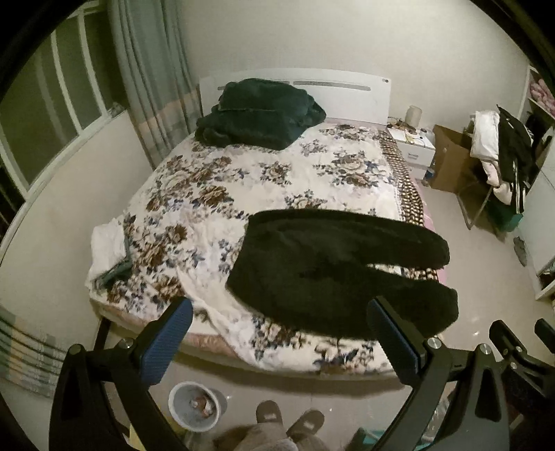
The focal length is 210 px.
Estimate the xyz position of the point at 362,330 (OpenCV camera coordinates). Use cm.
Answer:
(27.5, 31.5, 59.9)

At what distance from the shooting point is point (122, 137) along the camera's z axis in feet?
3.608

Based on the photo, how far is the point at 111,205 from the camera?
113.9 centimetres

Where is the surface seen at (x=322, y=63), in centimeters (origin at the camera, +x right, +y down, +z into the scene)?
(37.7, -145.2, 133.8)

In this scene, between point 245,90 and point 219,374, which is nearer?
point 219,374

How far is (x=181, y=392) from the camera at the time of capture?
0.726 meters

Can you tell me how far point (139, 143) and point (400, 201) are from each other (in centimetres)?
181.0

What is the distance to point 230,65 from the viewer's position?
56.33 inches

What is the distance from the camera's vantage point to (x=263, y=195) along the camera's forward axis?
101.1cm

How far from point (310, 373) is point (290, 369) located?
0.073 m

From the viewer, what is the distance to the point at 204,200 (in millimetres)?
1014

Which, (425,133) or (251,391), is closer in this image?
(251,391)

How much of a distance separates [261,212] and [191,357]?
2.848 ft

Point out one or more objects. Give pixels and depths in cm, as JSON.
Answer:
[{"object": "round white plastic bin", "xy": [194, 406], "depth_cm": 72.8}, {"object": "small white folded cloth", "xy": [107, 243], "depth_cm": 74.3}, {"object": "white slotted headboard", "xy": [347, 90], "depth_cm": 144.3}, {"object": "bed", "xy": [242, 215], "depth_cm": 93.4}]

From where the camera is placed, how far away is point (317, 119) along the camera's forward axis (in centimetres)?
149.2

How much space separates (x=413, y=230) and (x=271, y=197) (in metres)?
0.670

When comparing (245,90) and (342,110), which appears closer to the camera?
(245,90)

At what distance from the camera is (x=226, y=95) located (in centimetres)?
130.6
